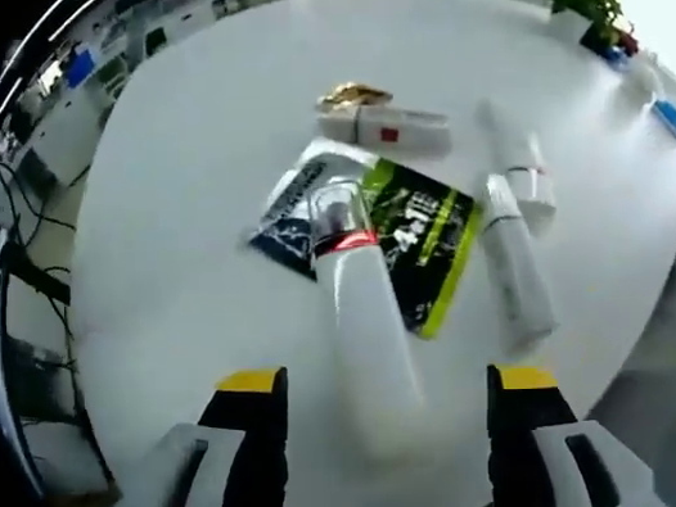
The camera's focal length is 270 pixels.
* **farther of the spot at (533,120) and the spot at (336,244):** The spot at (533,120)
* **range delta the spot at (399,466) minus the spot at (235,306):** -5.7 centimeters
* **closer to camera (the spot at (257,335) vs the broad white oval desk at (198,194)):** The spot at (257,335)
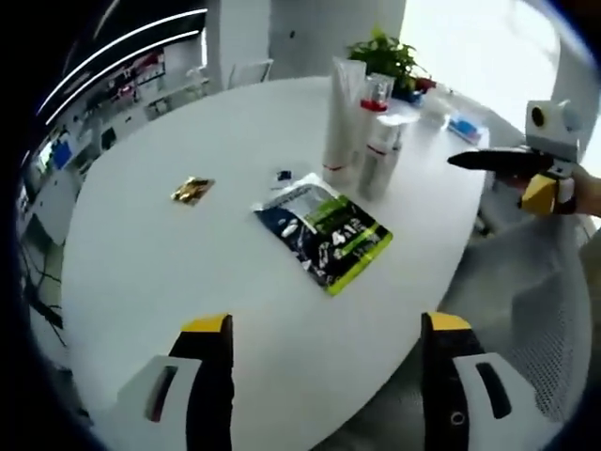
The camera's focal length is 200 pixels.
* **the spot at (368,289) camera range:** 20.5 centimeters
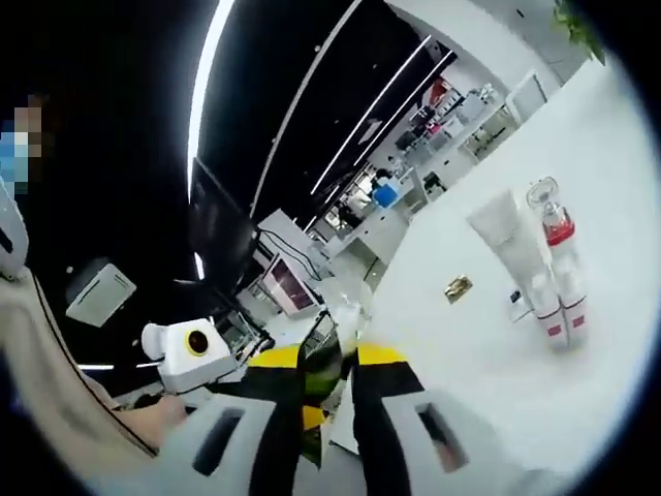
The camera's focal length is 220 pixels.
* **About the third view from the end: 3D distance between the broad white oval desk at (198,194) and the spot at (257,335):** 15.1 centimeters
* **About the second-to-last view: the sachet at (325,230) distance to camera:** 24.5 centimeters
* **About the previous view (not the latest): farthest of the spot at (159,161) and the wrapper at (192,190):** The spot at (159,161)
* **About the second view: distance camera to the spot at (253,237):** 23.6 centimeters
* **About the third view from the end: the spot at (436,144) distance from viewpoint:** 22.2 centimeters
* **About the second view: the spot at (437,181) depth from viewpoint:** 35.2 centimeters
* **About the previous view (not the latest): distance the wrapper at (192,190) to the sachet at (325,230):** 23.8 centimeters
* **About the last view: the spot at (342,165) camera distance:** 533.3 centimeters
